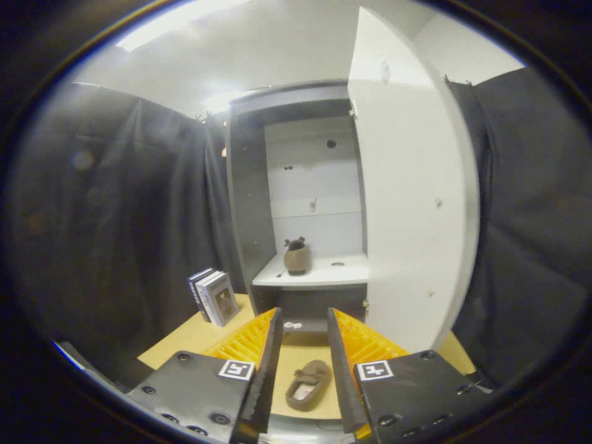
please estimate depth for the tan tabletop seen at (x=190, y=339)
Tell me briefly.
The tan tabletop seen at (x=190, y=339) lies at roughly 614 mm from the camera.
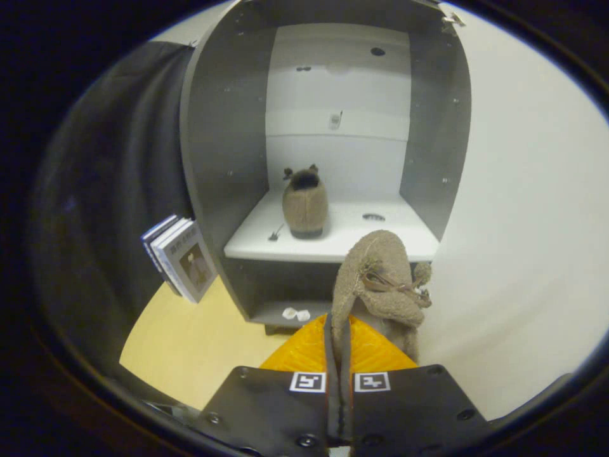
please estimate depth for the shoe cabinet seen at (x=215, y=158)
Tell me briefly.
The shoe cabinet seen at (x=215, y=158) lies at roughly 264 mm from the camera.
